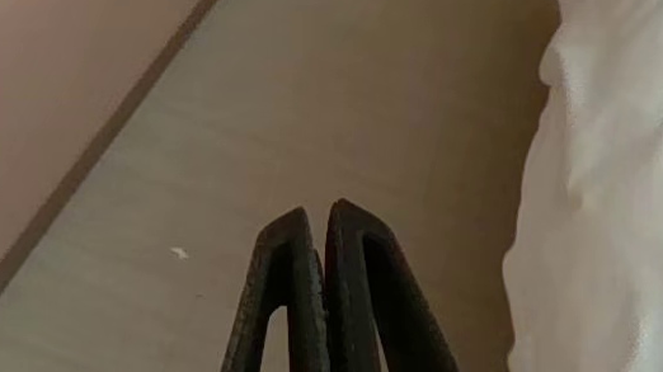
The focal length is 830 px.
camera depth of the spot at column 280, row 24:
71.7 in
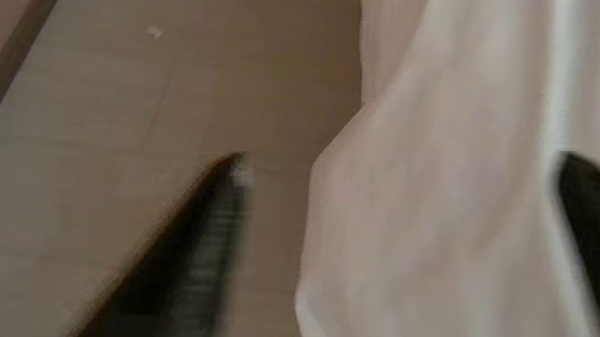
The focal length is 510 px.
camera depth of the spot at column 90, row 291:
30.3 in
